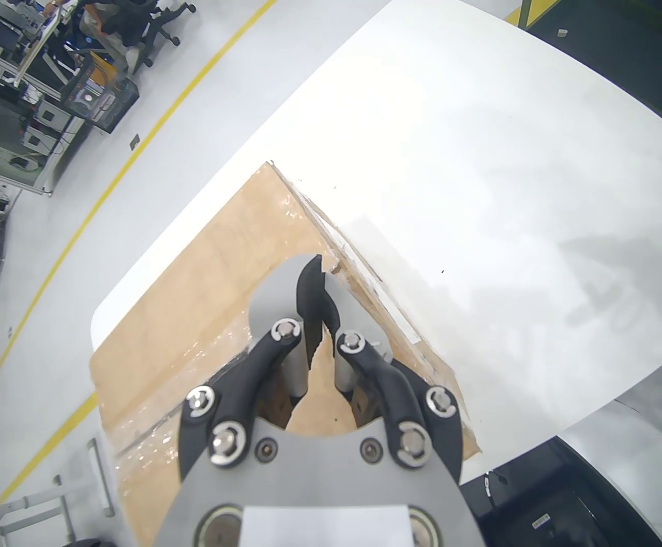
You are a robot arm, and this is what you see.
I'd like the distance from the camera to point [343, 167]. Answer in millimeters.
That's 372 millimeters.
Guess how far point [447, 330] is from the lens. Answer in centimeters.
27.9 centimeters.
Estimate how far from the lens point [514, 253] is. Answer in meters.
It's about 0.265 meters away.
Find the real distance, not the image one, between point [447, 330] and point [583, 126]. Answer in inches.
About 11.0 inches.
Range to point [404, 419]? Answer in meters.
Depth: 0.063 meters.
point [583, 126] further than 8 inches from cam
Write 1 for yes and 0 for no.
1
